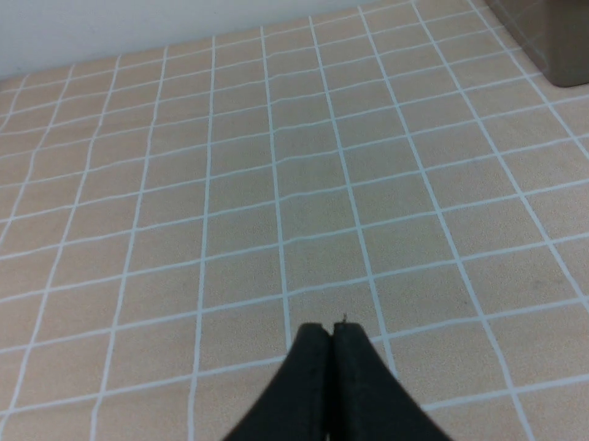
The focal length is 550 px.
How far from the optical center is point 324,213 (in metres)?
0.341

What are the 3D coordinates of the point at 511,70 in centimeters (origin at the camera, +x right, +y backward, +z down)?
(16.2, -40.9, -11.2)

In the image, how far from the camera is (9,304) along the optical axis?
341 millimetres

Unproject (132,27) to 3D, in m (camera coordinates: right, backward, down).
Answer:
(-0.160, -0.562, -0.192)

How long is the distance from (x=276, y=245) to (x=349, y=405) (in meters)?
0.248

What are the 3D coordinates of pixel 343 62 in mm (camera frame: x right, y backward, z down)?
(42, -469, -134)

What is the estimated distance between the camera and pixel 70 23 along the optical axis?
0.560 m

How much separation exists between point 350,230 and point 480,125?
0.125 metres

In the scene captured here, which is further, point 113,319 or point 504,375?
point 113,319

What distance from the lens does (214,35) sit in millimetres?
565

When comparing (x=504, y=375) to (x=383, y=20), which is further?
(x=383, y=20)

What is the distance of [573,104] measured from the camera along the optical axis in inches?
14.40

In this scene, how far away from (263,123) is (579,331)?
26.7 centimetres

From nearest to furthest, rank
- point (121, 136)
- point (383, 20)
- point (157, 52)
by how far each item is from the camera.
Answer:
point (121, 136) < point (383, 20) < point (157, 52)

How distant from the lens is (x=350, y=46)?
48.6 cm

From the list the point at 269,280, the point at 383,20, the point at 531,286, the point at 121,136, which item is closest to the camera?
the point at 531,286

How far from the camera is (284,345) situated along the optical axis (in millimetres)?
278

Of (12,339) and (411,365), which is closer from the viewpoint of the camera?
(411,365)

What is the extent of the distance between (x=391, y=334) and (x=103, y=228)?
0.689 ft

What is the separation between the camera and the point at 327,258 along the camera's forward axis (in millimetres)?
314

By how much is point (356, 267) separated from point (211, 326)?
85 millimetres

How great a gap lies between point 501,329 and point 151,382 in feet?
0.566

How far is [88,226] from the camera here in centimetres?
37.9
